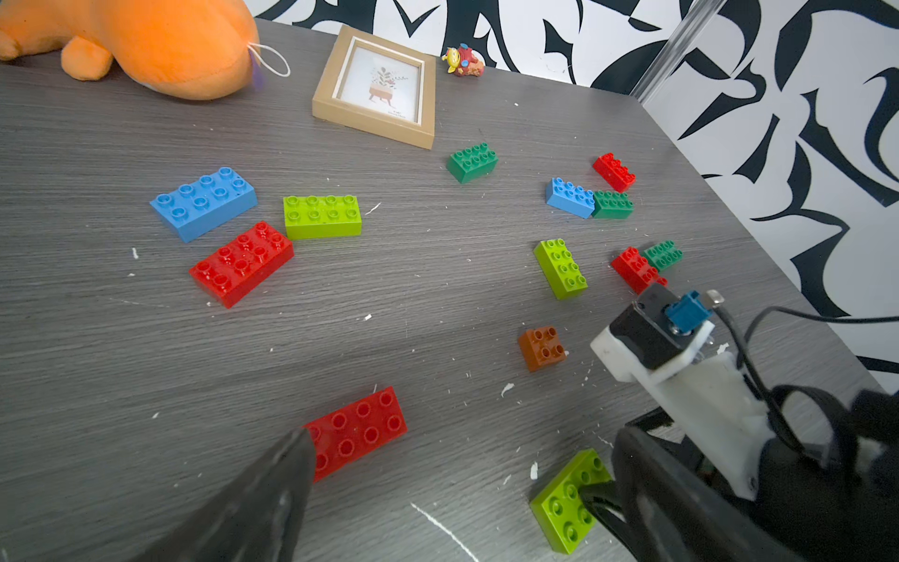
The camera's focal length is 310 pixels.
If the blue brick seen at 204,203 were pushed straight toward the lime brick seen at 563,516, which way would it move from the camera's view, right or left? right
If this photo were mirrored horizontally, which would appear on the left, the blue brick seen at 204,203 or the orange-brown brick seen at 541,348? the orange-brown brick
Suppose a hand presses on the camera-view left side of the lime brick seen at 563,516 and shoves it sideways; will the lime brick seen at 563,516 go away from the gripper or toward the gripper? away from the gripper
